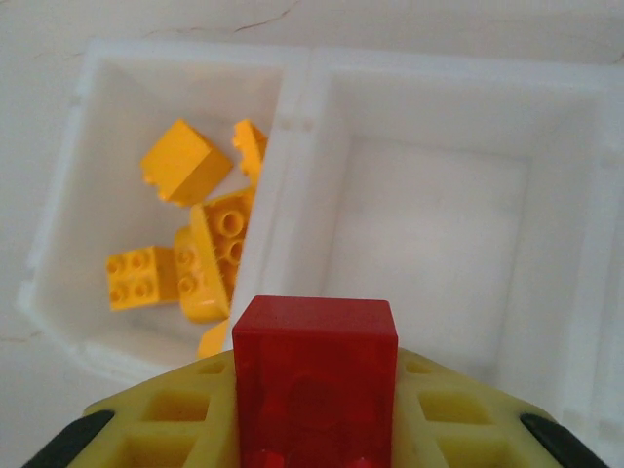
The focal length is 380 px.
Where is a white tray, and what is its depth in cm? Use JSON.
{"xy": [447, 187], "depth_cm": 21.5}
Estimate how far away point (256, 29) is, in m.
0.26
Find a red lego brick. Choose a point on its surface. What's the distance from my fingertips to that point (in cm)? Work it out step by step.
Where the fingertips would meet: at (315, 371), depth ≈ 9.4 cm
Red lego brick: at (315, 358), depth ≈ 6.8 cm
Forward = object depth − fingertip depth = 6.8 − 9.4 = -2.6 cm
Right of the fingertips ≈ 0.0 cm
Down from the fingertips ≈ -1.1 cm
Total distance = √(forward² + right² + down²) = √((-2.6)² + 0.0² + (-1.1)²) = 2.8 cm
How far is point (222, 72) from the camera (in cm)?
18.1
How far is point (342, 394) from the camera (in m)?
0.07
